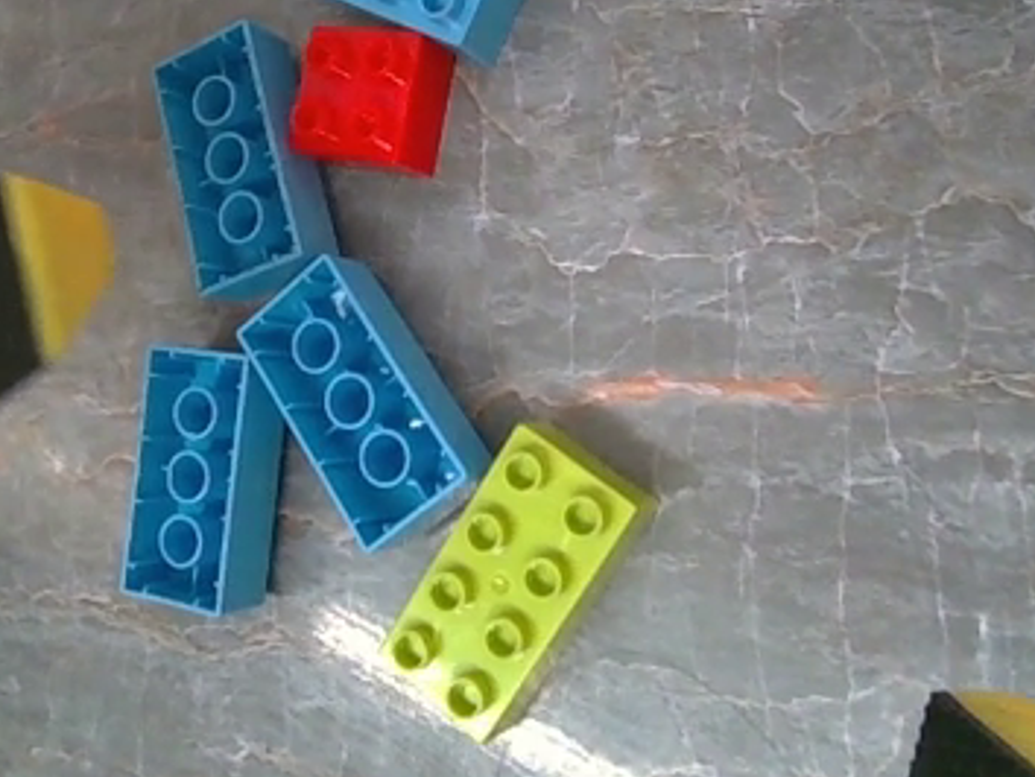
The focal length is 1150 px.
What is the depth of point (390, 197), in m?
0.290
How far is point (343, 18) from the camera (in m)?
0.301
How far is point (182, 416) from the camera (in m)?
0.287
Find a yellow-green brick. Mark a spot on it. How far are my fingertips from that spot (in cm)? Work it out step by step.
Where the fingertips would meet: at (434, 744), depth ≈ 9.3 cm
Yellow-green brick: at (516, 576), depth ≈ 24.6 cm
Forward = object depth - fingertip depth = 24.6 - 9.3 = 15.3 cm
Right of the fingertips ≈ 1.8 cm
Down from the fingertips ≈ 2.1 cm
Total distance = √(forward² + right² + down²) = √(15.3² + 1.8² + 2.1²) = 15.5 cm
